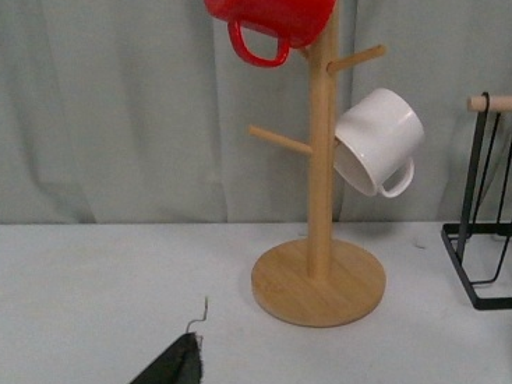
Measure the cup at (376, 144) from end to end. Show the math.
Actual span: about 8.9 cm
Opposite edges: (364, 192), (390, 91)
Apparent span = sqrt((390 - 364)^2 + (192 - 91)^2) = 104 px
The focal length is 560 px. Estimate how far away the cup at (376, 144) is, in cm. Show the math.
Distance from the camera = focal length * actual span / apparent span = 560 * 8.9 / 104 = 47.9 cm
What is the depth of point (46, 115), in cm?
52.7
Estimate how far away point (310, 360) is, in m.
0.448
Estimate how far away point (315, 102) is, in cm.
43.0
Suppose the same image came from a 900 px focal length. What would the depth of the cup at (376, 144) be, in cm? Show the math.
Distance from the camera = focal length * actual span / apparent span = 900 * 8.9 / 104 = 77.0 cm
